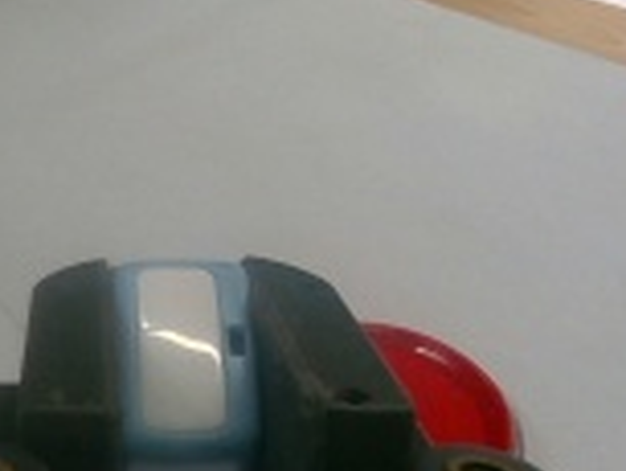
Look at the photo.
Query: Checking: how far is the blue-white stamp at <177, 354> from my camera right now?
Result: Its depth is about 9.0 centimeters.
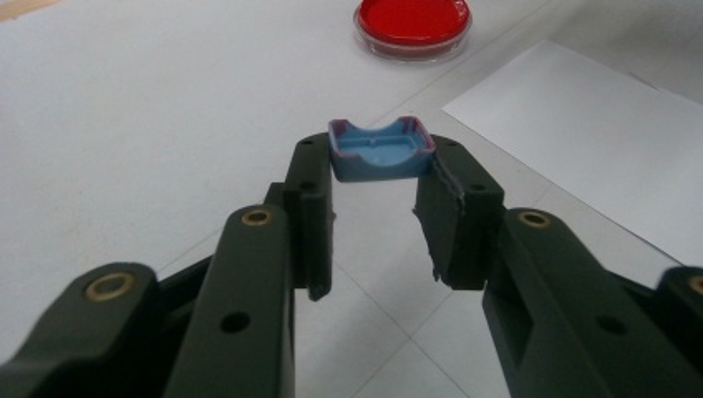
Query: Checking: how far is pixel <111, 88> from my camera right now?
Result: Its depth is about 22.9 centimeters.
